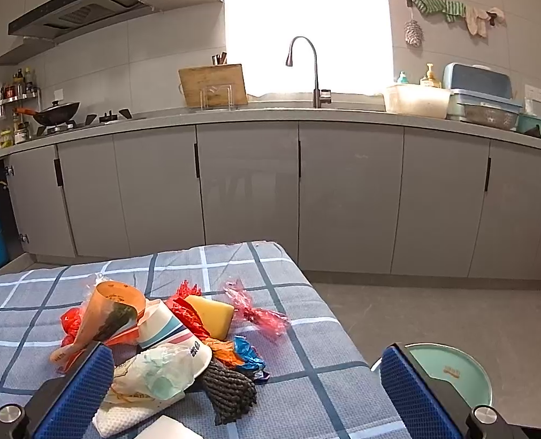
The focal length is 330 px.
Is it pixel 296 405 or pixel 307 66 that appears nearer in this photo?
pixel 296 405

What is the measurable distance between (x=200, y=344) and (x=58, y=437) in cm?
30.7

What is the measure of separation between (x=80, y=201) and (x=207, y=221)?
2.377 feet

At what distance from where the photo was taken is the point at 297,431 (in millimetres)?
279

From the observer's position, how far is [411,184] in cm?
127.9

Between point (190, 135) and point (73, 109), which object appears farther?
point (73, 109)

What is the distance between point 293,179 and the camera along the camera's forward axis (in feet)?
4.437

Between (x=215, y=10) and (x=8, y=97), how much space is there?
1.620 meters

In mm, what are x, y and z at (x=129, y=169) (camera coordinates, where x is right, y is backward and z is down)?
(-654, -1440, -247)

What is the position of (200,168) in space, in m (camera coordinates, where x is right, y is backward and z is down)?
(-0.295, -1.392, -0.224)

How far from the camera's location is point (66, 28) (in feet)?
5.508

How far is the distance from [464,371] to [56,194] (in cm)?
190.5

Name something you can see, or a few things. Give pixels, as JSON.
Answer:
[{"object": "pale green round bin", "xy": [449, 373]}]

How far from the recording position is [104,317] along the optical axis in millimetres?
304

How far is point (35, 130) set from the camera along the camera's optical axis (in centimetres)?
193.8

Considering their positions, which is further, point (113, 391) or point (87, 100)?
point (87, 100)

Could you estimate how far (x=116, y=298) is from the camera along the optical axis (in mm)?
307

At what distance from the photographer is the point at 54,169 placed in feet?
4.897
